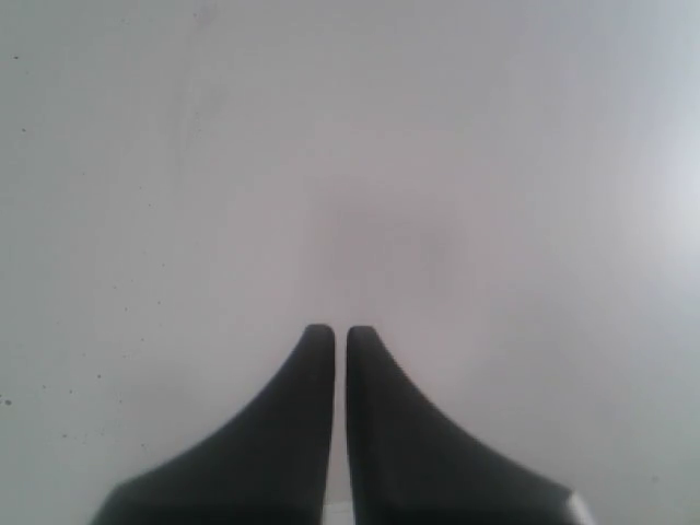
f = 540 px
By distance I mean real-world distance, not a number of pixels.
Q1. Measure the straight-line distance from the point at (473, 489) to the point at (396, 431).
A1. About 1.8 cm.

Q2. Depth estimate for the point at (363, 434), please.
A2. 7.7 cm, roughly.

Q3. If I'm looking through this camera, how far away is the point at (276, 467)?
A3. Roughly 6.1 cm.

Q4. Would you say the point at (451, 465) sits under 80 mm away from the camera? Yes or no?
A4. Yes.

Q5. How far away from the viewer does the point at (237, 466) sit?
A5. 6.1 cm from the camera.

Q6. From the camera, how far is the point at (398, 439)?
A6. 7.0 cm.

